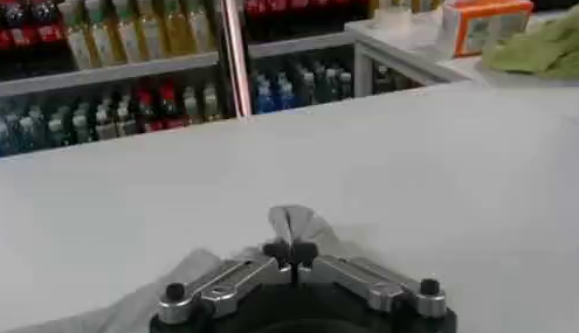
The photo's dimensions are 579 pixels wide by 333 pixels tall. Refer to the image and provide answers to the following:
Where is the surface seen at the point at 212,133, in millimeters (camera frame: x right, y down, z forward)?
(-105, -44, 522)

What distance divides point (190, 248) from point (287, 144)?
0.199 meters

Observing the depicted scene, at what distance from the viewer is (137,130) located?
1.283m

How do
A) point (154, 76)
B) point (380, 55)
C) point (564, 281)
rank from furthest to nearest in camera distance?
point (154, 76), point (380, 55), point (564, 281)

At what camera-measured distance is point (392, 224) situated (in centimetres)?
33.2

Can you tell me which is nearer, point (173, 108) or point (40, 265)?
point (40, 265)

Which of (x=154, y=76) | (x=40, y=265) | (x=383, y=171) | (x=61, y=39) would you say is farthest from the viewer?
(x=154, y=76)

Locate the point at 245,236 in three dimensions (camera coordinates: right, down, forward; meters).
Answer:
(-0.038, 0.060, 0.331)

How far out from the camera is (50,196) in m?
0.409

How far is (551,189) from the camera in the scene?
0.358 metres

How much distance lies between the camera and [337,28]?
4.261 feet

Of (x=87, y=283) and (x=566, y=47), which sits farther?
(x=566, y=47)

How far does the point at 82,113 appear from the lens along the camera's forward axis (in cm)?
128.0

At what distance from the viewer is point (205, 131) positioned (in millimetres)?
528

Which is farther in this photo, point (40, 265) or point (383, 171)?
point (383, 171)

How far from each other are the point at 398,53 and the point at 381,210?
61.1 cm

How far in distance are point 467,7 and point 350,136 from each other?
43.8 cm

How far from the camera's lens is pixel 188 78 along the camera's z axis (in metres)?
1.431

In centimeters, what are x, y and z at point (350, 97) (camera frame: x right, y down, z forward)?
(21.8, -24.9, 140.7)

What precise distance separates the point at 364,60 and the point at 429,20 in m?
0.203

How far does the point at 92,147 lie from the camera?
50.9 centimetres

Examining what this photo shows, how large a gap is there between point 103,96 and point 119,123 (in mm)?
205

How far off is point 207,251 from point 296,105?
43.19 inches
